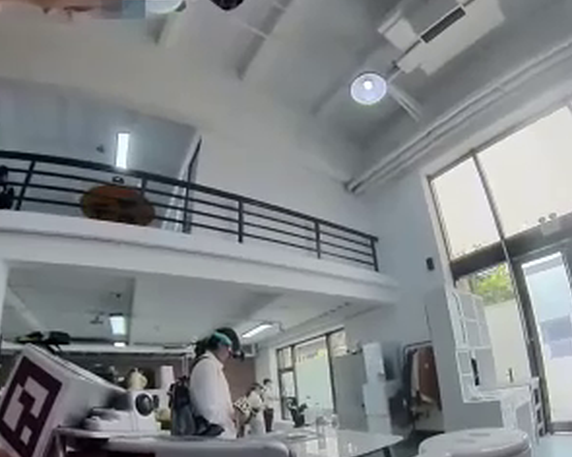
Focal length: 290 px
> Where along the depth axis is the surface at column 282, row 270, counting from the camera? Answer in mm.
The camera is 3518mm from the surface at column 282, row 270.
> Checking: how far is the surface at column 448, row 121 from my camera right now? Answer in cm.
Maybe 404.4cm.
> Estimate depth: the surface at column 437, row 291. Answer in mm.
It's roughly 2584mm from the lens.
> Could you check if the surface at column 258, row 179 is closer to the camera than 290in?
Yes.
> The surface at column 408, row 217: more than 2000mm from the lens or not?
Yes.
